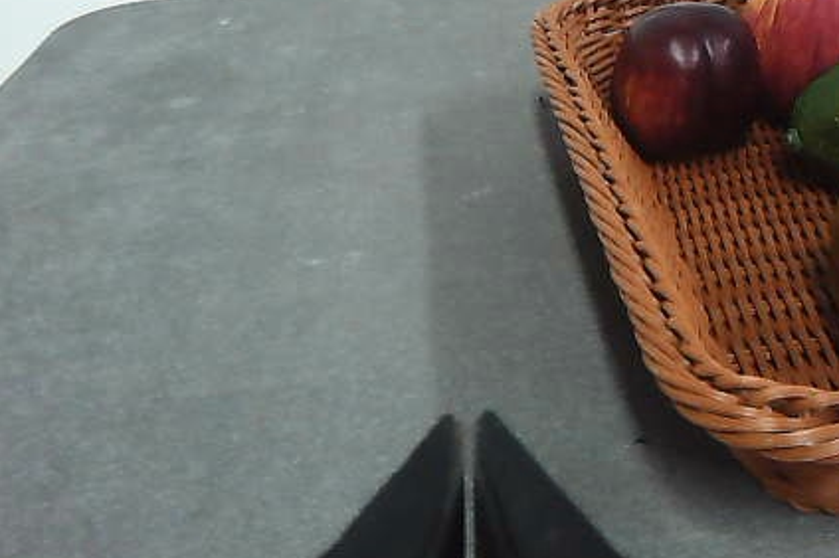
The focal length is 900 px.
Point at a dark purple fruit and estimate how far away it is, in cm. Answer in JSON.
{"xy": [685, 70], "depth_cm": 35.5}
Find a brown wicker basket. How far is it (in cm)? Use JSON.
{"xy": [713, 242], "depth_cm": 33.4}
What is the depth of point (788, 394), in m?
0.197
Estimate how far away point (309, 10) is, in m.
0.645
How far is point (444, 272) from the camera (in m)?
0.355
